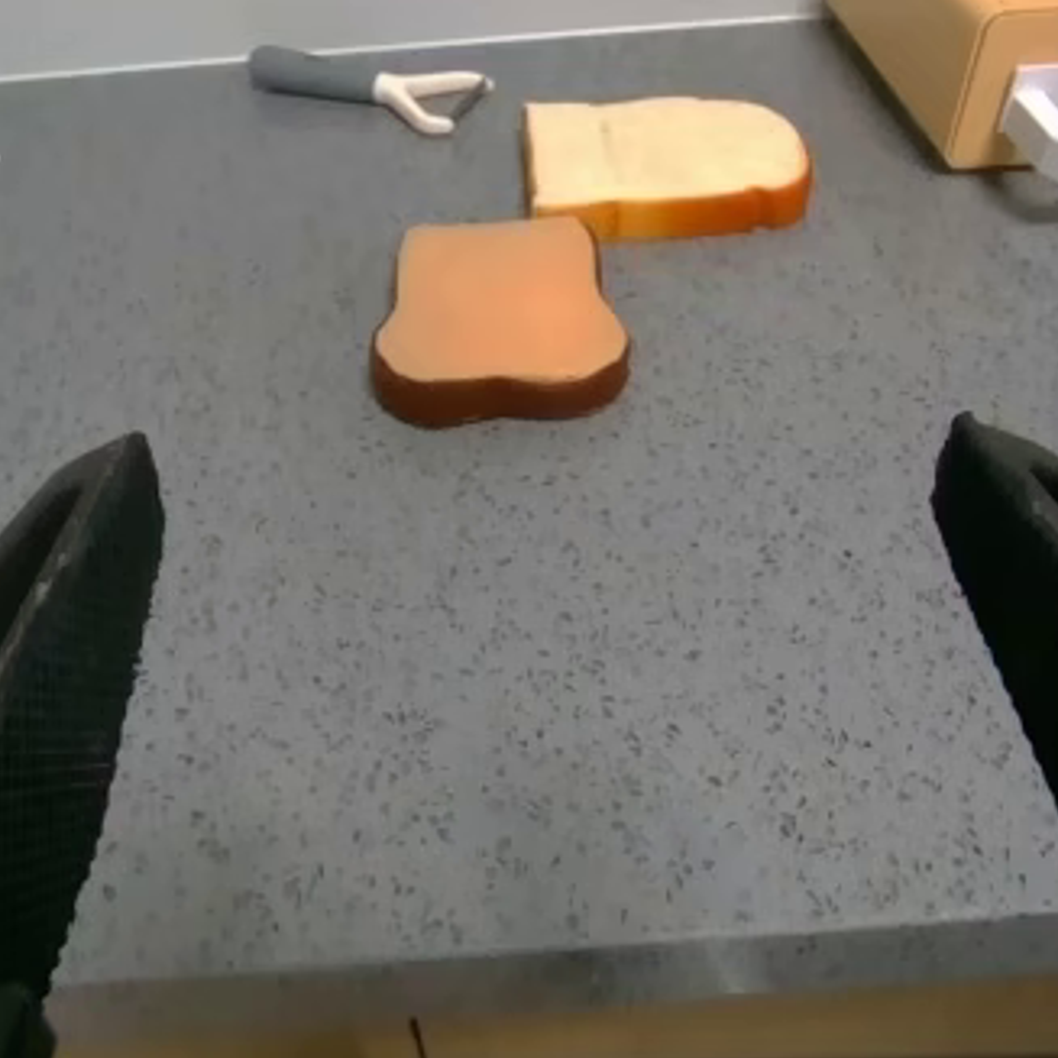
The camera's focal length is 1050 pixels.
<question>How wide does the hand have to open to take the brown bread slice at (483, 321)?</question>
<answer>9.0 cm</answer>
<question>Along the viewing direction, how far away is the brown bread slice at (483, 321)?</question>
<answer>40.3 cm</answer>
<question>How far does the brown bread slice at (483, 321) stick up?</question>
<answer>2.4 cm</answer>
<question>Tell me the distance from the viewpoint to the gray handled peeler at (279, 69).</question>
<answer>60.9 cm</answer>
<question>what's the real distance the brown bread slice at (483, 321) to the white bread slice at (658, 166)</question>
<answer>14.6 cm</answer>
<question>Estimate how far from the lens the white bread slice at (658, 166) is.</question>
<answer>48.6 cm</answer>
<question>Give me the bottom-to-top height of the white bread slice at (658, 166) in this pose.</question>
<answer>2.1 cm</answer>
